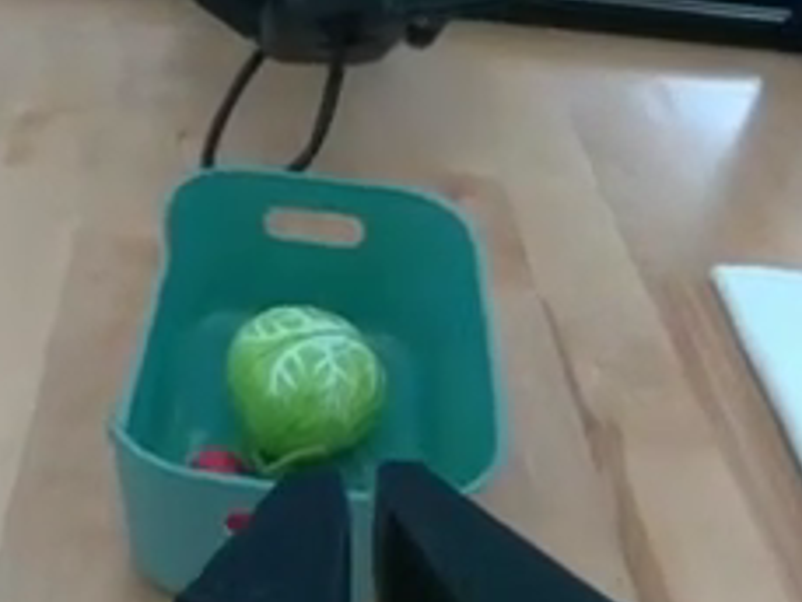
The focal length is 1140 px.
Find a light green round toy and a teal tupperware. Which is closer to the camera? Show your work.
Light green round toy: at (306, 379), depth ≈ 33.2 cm
Teal tupperware: at (351, 246), depth ≈ 40.0 cm
Comparison: 33.2 < 40.0
Closer to the camera: light green round toy
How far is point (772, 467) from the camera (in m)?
0.38
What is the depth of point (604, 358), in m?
0.42
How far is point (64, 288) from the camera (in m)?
0.42
